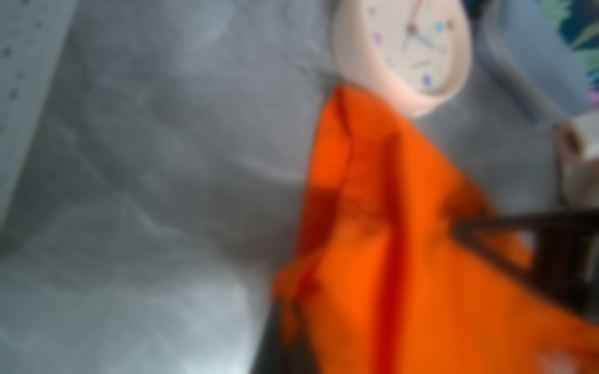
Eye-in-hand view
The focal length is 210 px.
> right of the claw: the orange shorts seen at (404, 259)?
Yes
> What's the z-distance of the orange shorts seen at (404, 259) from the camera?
Depth: 15.3 centimetres.
